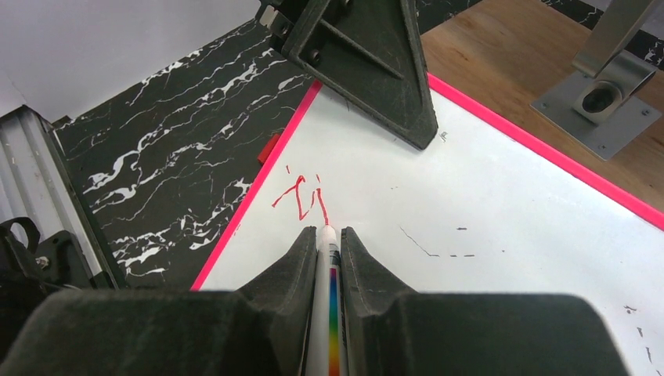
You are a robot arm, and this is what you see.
What is the distance between the camera and pixel (22, 236)? Answer: about 36.8 centimetres
Not the pixel distance, the real one: how far is pixel (391, 186) from pixel (256, 36)? Answer: about 42.7 centimetres
Tell me the distance from the camera to pixel (341, 63). Answer: about 17.1 centimetres
I want the depth gap: how far behind pixel (556, 273) is pixel (250, 38)? Answer: about 35.3 centimetres
Pixel (256, 36) vs pixel (465, 113), which is nearer the lens? Answer: pixel (465, 113)
